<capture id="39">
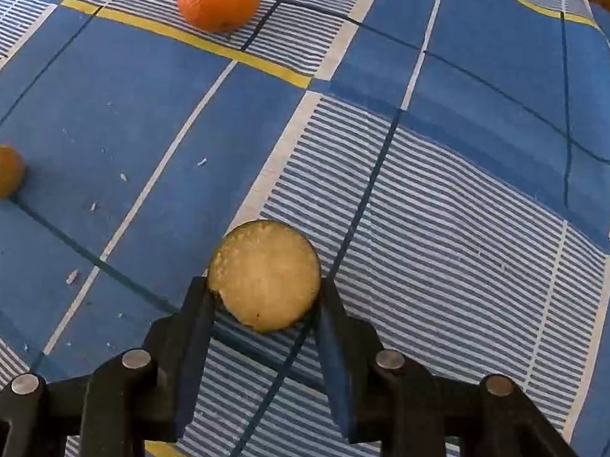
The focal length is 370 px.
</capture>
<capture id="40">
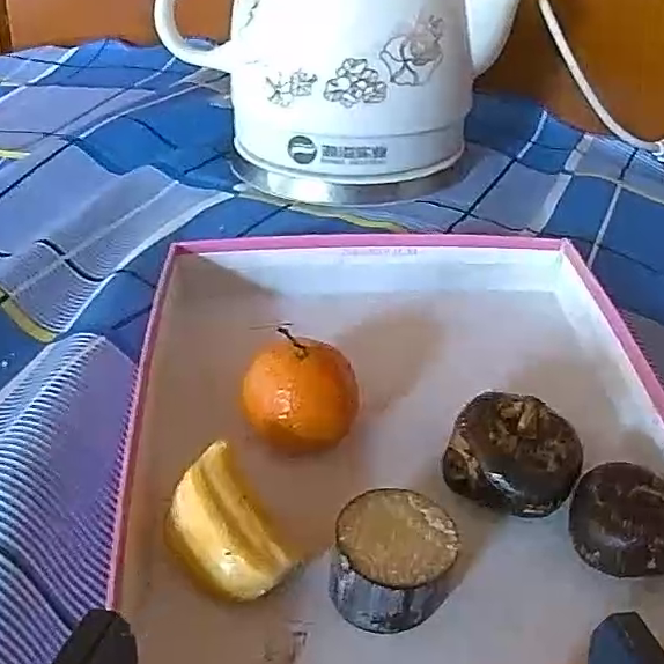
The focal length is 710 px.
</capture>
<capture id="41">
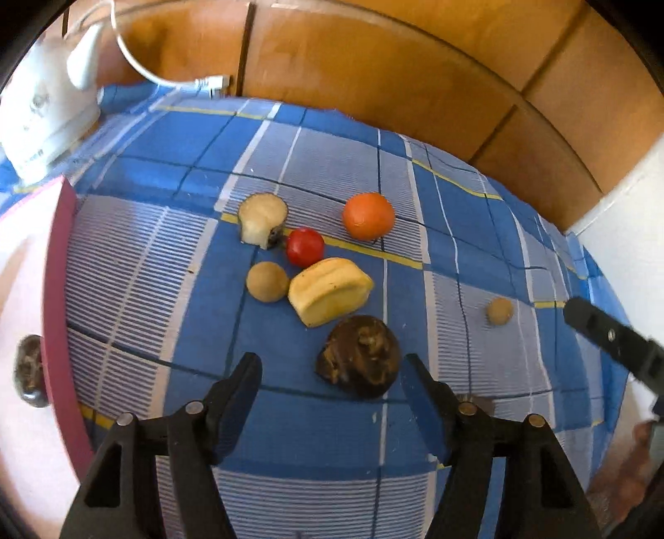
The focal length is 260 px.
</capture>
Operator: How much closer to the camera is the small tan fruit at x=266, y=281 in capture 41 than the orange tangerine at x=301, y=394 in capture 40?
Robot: 3.8 inches
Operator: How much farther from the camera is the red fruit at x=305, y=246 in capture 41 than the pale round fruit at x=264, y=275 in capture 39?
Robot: 2.1 inches
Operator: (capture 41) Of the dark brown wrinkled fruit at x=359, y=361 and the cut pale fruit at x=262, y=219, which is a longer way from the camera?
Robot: The cut pale fruit
